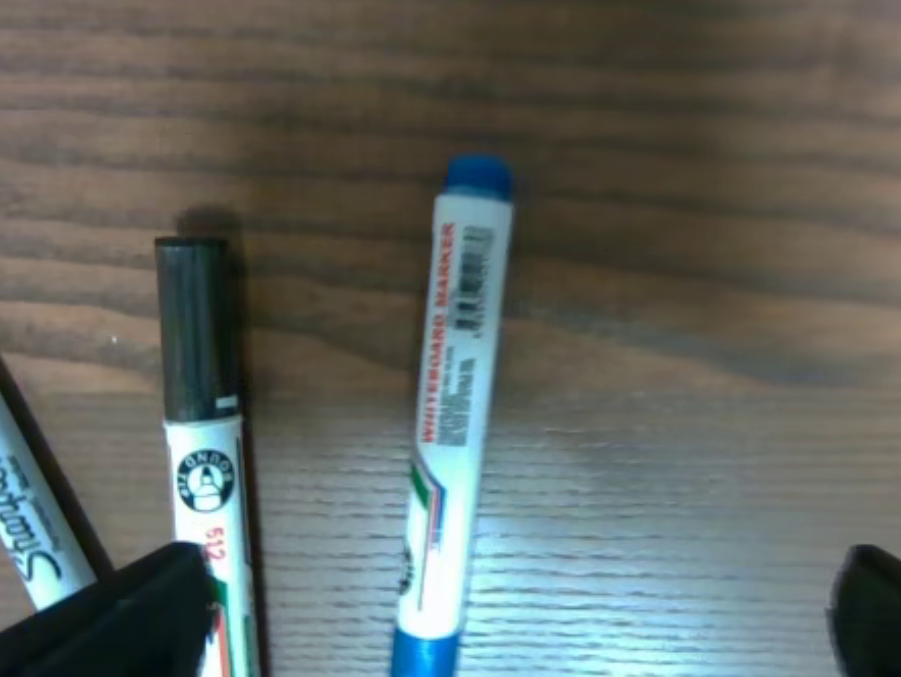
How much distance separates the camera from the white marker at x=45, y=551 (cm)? 14
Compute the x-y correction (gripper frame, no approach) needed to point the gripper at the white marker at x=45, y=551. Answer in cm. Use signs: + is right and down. [-10, 3]
